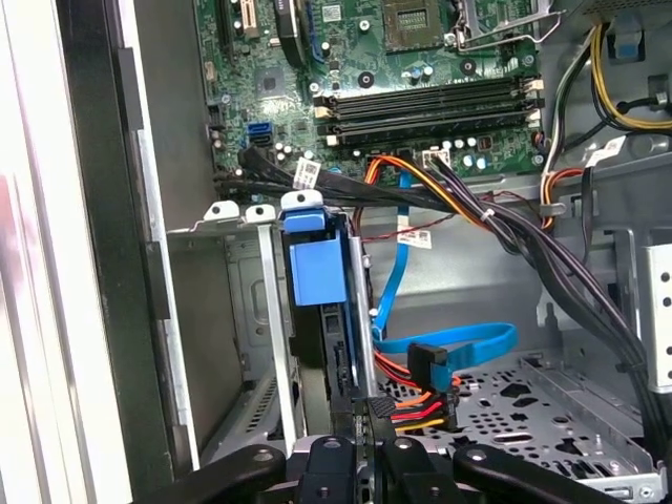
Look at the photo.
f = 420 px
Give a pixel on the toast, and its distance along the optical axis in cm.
I can't spot any toast.

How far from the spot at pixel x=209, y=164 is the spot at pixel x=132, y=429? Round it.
19 centimeters

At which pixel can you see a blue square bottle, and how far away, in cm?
I'd need a view that shows the blue square bottle, and this one doesn't.

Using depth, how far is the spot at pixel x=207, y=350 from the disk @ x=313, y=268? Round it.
Close to 12 centimeters.

